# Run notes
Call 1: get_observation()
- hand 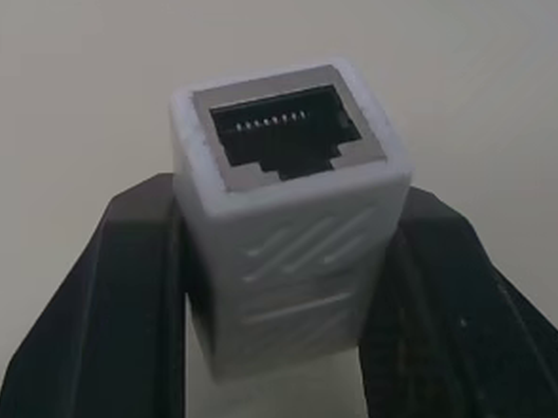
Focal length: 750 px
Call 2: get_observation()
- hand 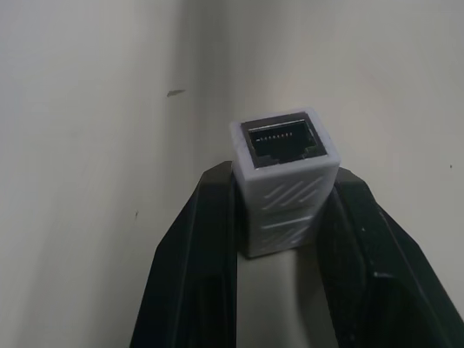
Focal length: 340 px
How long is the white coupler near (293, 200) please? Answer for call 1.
3.3 centimetres

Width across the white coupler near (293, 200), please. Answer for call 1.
2.1 centimetres

